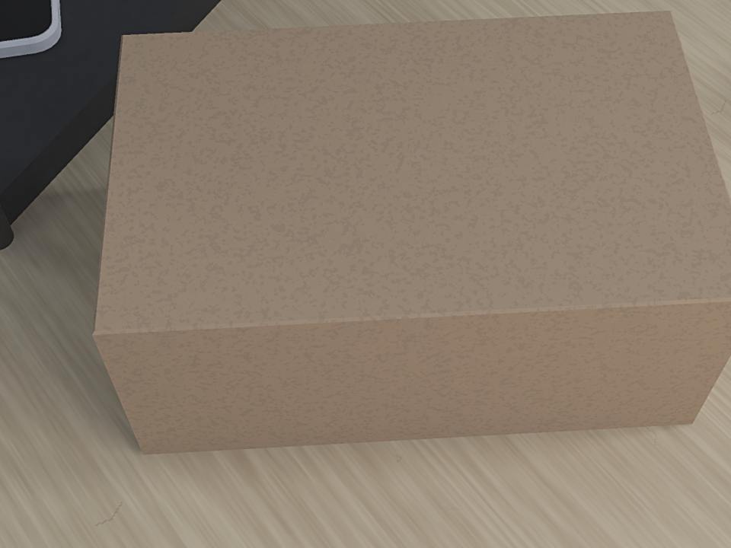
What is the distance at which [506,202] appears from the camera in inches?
12.23

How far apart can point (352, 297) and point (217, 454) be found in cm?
9.1

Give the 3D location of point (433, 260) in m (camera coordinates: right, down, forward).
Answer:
(0.019, -0.004, 0.299)

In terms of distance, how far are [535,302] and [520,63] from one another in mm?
90

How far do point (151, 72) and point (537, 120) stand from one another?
0.402ft

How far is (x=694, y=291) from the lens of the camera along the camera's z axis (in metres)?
0.293

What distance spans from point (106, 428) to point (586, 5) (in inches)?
10.79

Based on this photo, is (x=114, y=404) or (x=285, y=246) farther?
(x=114, y=404)

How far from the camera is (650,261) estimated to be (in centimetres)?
29.9

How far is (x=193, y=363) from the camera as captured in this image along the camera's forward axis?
11.95 inches

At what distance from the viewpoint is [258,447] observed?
352 millimetres

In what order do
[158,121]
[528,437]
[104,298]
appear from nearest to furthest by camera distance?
[104,298], [158,121], [528,437]

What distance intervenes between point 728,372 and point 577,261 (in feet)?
0.336

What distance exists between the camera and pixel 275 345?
0.298 metres

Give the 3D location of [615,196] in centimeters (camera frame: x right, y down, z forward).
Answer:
(7.3, -2.3, 31.2)

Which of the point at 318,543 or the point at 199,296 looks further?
the point at 318,543

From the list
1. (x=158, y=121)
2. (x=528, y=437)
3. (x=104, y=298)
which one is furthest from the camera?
(x=528, y=437)

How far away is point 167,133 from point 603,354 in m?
0.146

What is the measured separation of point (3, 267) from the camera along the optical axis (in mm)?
394

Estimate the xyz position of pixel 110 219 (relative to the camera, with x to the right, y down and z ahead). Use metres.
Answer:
(-0.073, -0.016, 0.308)

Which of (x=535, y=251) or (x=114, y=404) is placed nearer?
(x=535, y=251)

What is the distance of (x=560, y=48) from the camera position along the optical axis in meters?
0.346

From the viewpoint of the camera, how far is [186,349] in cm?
29.7
